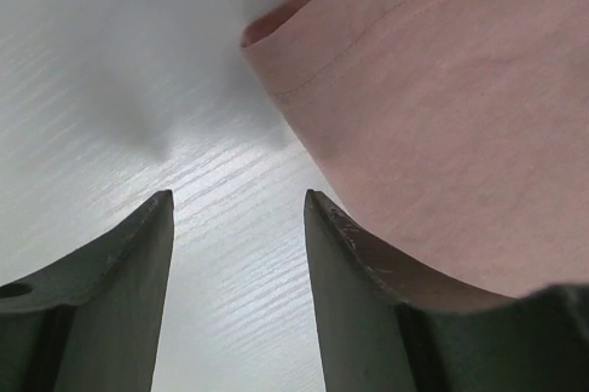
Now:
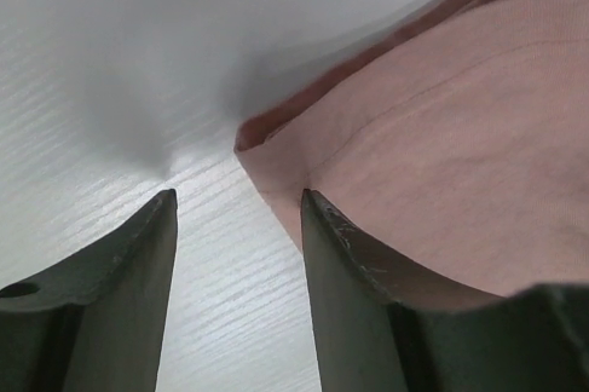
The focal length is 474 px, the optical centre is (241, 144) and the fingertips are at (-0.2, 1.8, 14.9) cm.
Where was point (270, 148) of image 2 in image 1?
[277, 40]
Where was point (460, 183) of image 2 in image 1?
[488, 87]
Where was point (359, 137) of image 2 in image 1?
[374, 31]
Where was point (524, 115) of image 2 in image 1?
[557, 3]
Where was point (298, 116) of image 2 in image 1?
[305, 6]
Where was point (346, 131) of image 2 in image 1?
[358, 24]
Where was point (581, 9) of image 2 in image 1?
out of view
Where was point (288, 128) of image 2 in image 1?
[294, 18]
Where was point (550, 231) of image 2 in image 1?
out of view
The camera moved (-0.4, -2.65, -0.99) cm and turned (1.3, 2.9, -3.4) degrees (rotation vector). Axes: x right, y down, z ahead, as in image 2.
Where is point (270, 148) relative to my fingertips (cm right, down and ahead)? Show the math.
Same point in image 1: (277, 40)
Lens distortion: small
Without the rotation = (277, 40) rotated by (-1.3, -2.9, 3.4) degrees = (259, 53)
Shift in y = 53 - 148 = -95 px
Pixels from centre = 53 - 144 = -91 px
Depth = (focal length * move down - pixels from centre * move ahead) / shift = (474 * (-2.65) - (-91) * (-0.99)) / (-95) = (-1256.1 - 90.09) / (-95) = -1346.19 / (-95) = 14.2 cm
Right of the camera = (x - centre x) * depth / focal length = (270 - 241) * 14.2 / 474 = 0.9 cm
Down from the camera = (y - centre y) * depth / focal length = (148 - 144) * 14.2 / 474 = 0.1 cm
Offset = (right, down, depth) - fingertips = (0.9, 0.1, 14.2) - (-0.2, 1.8, 14.9) = (1.1, -1.7, -0.7) cm
Between the fingers? maybe
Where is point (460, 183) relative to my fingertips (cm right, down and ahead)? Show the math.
Same point in image 1: (488, 87)
Lens distortion: small
Without the rotation = (488, 87) rotated by (-1.3, -2.9, 3.4) degrees = (460, 113)
Shift in y = 113 - 183 = -70 px
Pixels from centre = 113 - 144 = -31 px
Depth = (focal length * move down - pixels from centre * move ahead) / shift = (474 * (-2.65) - (-31) * (-0.99)) / (-70) = (-1256.1 - 30.69) / (-70) = -1286.79 / (-70) = 18.4 cm
Right of the camera = (x - centre x) * depth / focal length = (460 - 241) * 18.4 / 474 = 8.5 cm
Down from the camera = (y - centre y) * depth / focal length = (183 - 144) * 18.4 / 474 = 1.5 cm
Offset = (right, down, depth) - fingertips = (8.5, 1.5, 18.4) - (-0.2, 1.8, 14.9) = (8.7, -0.3, 3.5) cm
Between the fingers? no
